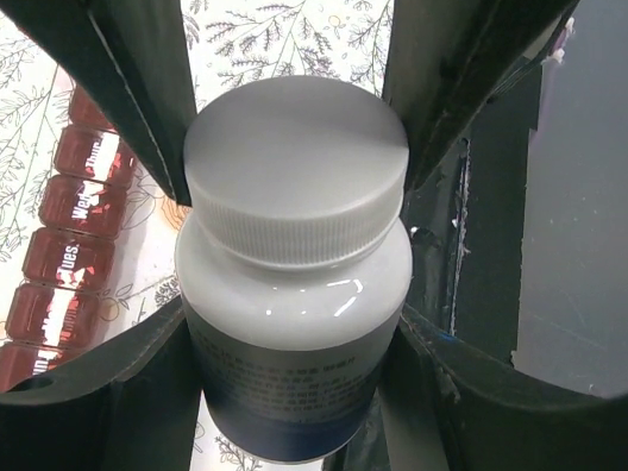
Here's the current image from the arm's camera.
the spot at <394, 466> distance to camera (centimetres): 11.4
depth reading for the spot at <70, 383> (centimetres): 7.0
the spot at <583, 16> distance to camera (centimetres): 43.8
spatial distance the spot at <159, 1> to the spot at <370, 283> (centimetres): 5.9
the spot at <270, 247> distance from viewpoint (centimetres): 7.6
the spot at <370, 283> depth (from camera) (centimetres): 8.8
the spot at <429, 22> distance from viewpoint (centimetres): 7.0
